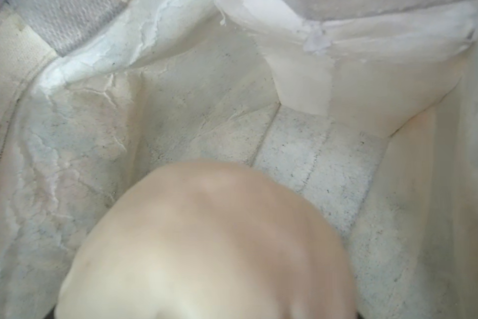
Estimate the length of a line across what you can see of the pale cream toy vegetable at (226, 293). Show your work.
Physical span ≈ 6.5 cm
Edges: (60, 293), (354, 293)
Span in pixels = 354 - 60 = 294 px
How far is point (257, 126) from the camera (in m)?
0.306
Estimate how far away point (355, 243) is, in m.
0.251
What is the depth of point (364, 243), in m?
0.244
